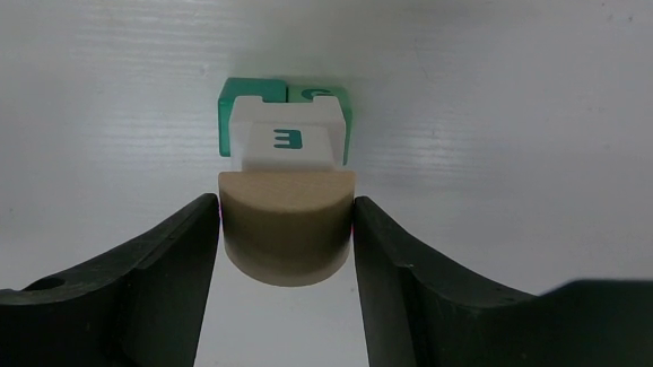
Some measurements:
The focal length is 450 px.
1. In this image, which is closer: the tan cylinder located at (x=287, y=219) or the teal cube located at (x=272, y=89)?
That would be the tan cylinder.
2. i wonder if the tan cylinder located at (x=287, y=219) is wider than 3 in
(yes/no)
No.
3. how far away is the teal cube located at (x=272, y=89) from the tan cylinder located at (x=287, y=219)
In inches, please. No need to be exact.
The distance is about 4 in.
